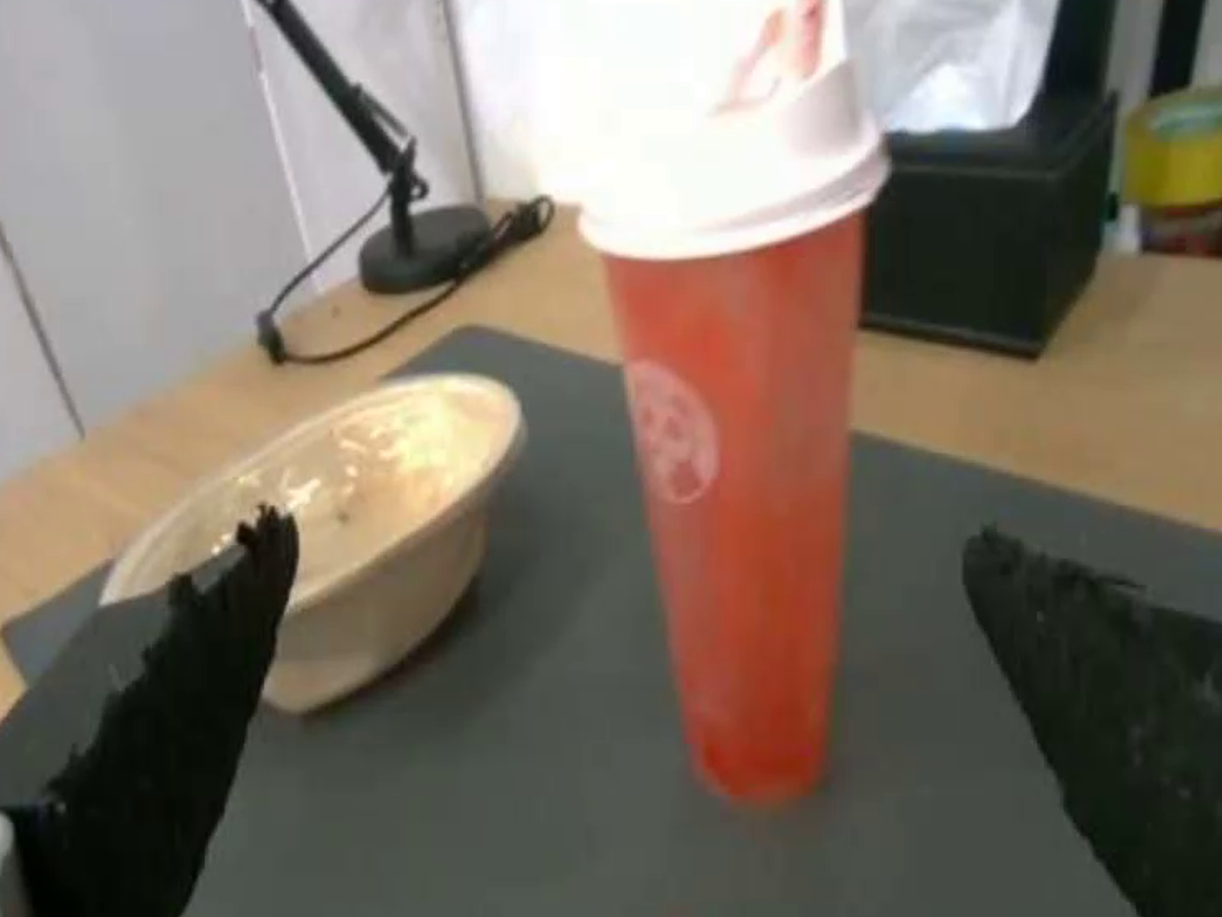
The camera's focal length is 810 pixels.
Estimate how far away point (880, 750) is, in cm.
33.8
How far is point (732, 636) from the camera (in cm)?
27.9
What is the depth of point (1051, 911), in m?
0.280
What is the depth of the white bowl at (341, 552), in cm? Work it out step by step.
Actual size ≈ 13.5 cm
Endpoints: (273, 442), (404, 654)
Size in the image = √((404 − 273)² + (654 − 442)²) = 249 px
Depth = focal length × actual size / size in the image = 810 × 13.5 / 249 = 43.9 cm
